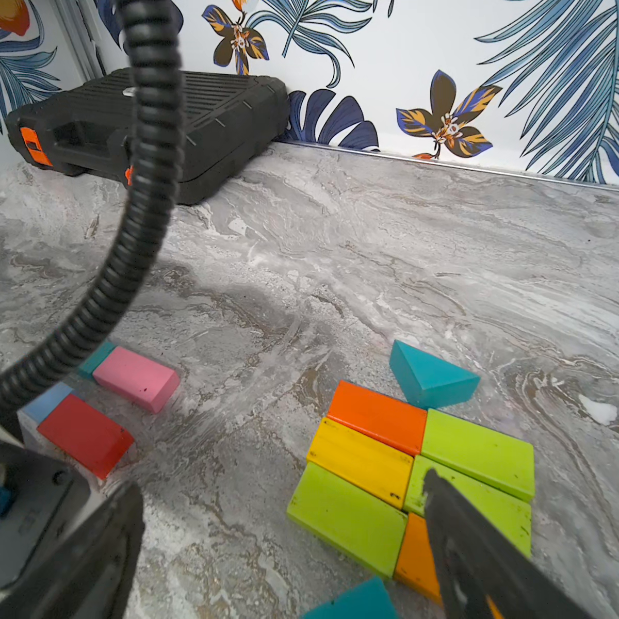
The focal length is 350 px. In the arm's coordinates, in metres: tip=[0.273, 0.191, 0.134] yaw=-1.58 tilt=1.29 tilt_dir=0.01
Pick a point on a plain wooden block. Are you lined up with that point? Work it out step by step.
Plain wooden block: at (348, 517)
Going straight down, the gripper lands at: (303, 595)
Offset right in the image ~ 0.026 m
Offset up in the image ~ 0.030 m
Image right, in the arm's axes = (cos(yaw), sin(yaw)) = (cos(-1.58), sin(-1.58)) = (-0.009, -1.000)
Image up, in the arm's axes = (-sin(yaw), cos(yaw)) = (1.000, -0.009)
Move = offset right * image right + offset up * image up = 0.026 * (-0.009, -1.000) + 0.030 * (1.000, -0.009) = (0.030, -0.026) m
Target = tip + move = (0.273, 0.191) + (0.030, -0.026) = (0.303, 0.165) m
Distance to move = sqrt(0.030**2 + (-0.026)**2) = 0.040 m
Lined up (within 0.02 m)? 0.040 >= 0.02, so no
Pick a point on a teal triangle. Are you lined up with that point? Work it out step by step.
Teal triangle: at (437, 372)
Going straight down, the gripper lands at: (303, 595)
Offset right in the image ~ 0.093 m
Offset up in the image ~ 0.106 m
Image right, in the arm's axes = (cos(yaw), sin(yaw)) = (cos(-1.58), sin(-1.58)) = (-0.009, -1.000)
Image up, in the arm's axes = (-sin(yaw), cos(yaw)) = (1.000, -0.009)
Move = offset right * image right + offset up * image up = 0.093 * (-0.009, -1.000) + 0.106 * (1.000, -0.009) = (0.105, -0.094) m
Target = tip + move = (0.273, 0.191) + (0.105, -0.094) = (0.378, 0.097) m
Distance to move = sqrt(0.105**2 + (-0.094)**2) = 0.141 m
Lined up (within 0.02 m)? 0.141 >= 0.02, so no
